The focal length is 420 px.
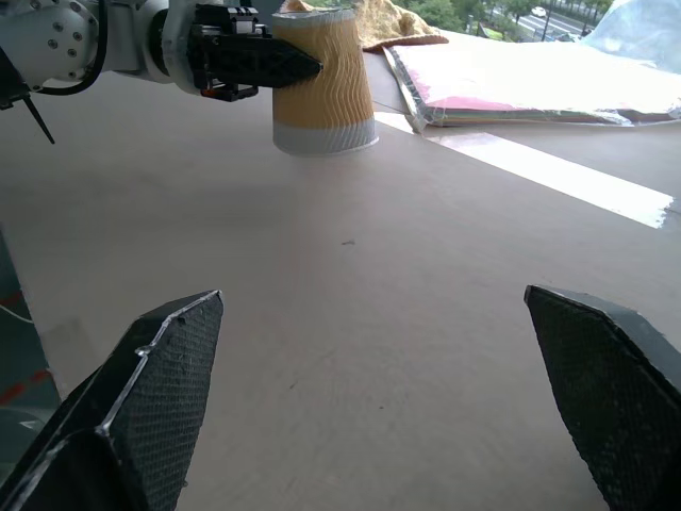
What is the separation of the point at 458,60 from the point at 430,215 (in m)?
0.366

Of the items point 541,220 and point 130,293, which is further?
point 541,220

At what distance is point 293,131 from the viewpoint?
36.9cm

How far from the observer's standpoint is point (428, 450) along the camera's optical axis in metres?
0.166

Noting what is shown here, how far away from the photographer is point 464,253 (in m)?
0.265

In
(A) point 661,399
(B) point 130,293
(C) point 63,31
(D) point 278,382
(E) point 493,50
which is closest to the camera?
(A) point 661,399

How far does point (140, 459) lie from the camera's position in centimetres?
6.2

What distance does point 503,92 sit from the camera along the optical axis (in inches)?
18.02

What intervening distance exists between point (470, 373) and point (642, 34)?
578mm

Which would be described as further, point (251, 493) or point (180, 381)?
point (251, 493)

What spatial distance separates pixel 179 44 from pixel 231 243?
0.494 feet

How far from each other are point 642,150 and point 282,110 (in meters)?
0.331

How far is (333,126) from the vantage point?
0.367 metres

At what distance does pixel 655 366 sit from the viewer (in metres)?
0.062

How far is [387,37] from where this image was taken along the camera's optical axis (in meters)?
0.700

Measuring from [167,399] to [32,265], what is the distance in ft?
0.808

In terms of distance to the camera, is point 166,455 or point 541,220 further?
point 541,220

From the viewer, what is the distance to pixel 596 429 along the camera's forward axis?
7.5 centimetres

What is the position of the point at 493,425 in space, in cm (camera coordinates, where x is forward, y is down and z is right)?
(17.4, 7.0, 6.5)

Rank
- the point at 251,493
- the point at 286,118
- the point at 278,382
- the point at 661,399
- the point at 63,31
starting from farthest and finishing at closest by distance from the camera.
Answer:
the point at 286,118
the point at 63,31
the point at 278,382
the point at 251,493
the point at 661,399

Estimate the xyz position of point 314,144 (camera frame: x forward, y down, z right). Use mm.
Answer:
(372, -100, -19)

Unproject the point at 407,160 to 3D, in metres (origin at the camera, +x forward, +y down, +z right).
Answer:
(0.371, -0.085, 0.063)
